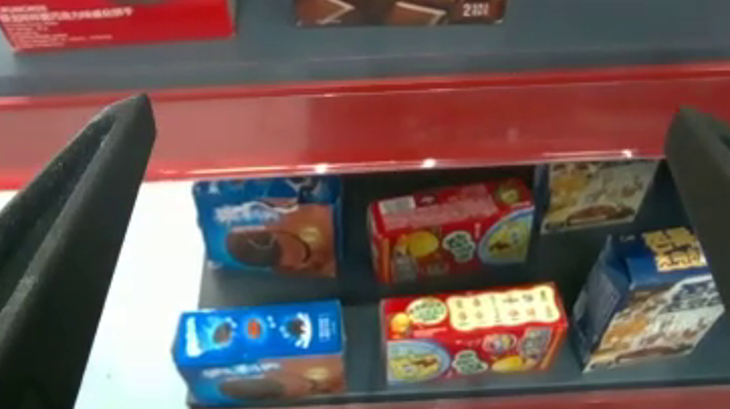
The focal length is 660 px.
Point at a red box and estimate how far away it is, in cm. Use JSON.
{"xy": [448, 230], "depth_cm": 62.4}
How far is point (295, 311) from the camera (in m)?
0.572
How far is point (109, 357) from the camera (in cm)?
123.6
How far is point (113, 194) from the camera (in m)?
0.110
